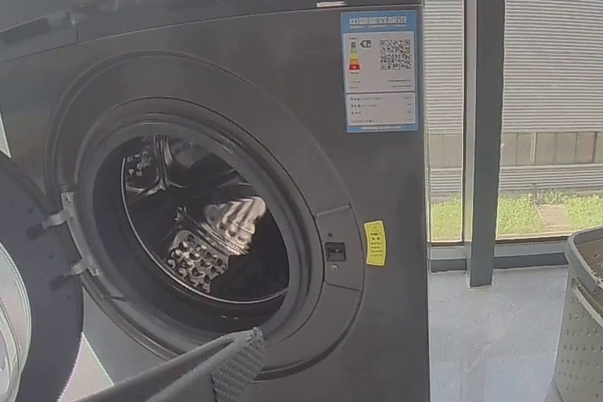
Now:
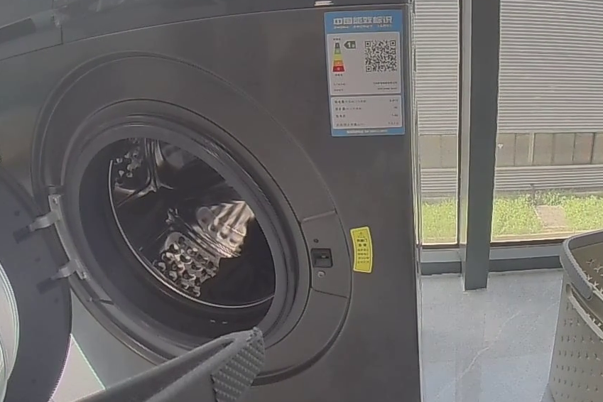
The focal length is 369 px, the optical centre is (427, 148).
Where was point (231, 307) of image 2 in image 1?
[242, 303]
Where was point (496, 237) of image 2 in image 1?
[500, 235]
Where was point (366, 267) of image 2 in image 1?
[379, 261]
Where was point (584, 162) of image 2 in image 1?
[585, 161]
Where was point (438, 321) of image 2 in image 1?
[443, 318]
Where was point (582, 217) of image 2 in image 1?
[584, 216]
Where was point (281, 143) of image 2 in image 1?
[297, 140]
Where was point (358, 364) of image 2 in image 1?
[369, 357]
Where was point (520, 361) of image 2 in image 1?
[525, 356]
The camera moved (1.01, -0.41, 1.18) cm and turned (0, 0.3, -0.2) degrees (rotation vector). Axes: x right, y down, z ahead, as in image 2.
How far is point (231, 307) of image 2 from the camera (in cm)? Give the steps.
Same point in image 1: (242, 303)
Lens distortion: too large to triangulate
Estimated depth ≈ 49.2 cm
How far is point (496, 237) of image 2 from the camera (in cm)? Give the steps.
Same point in image 1: (500, 235)
Lens distortion: small
Corrected for the turn = (500, 235) rotated by (0, -0.3, 0.2) degrees = (498, 235)
Disparity in x = 498 - 496 = 2 px, too small to triangulate
Estimated depth ≈ 114.1 cm
